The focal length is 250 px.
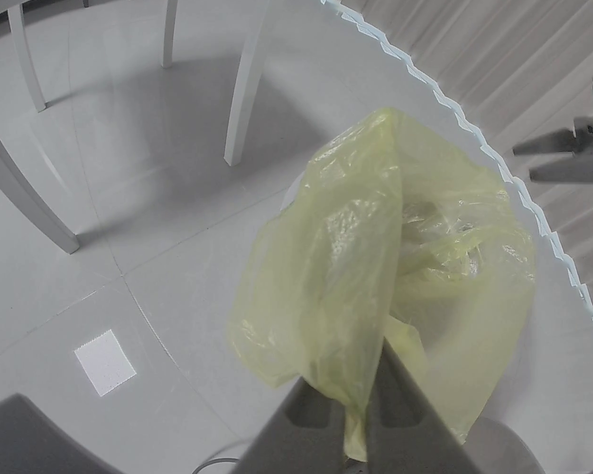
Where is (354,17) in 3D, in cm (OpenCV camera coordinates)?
(30.1, -138.3, 115.2)

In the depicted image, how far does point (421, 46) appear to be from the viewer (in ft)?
3.22

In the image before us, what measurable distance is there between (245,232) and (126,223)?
20.9 cm

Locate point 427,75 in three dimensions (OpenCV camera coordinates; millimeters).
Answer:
(702, -899, 1048)

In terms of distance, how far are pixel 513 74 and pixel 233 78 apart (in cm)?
121.6

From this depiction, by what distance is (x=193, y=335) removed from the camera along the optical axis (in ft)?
1.19

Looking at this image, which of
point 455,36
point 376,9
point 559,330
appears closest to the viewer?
point 559,330

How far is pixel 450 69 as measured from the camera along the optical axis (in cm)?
93.7

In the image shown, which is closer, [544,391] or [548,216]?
[544,391]

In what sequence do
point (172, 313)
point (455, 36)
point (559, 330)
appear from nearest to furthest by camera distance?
1. point (172, 313)
2. point (559, 330)
3. point (455, 36)

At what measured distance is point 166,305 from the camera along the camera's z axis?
0.37 metres

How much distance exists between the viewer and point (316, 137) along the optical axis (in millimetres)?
601

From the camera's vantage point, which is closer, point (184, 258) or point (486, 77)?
point (184, 258)

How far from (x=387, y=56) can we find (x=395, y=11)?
331 millimetres

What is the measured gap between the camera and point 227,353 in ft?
1.20

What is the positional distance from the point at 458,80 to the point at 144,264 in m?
1.47

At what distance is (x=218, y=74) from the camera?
585 millimetres

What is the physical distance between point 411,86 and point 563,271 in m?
1.29

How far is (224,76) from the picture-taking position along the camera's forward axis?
0.59 meters

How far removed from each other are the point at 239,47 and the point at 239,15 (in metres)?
0.27

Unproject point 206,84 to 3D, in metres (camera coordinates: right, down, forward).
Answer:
(-0.250, -0.381, 0.557)

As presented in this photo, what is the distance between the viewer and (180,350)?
0.35m
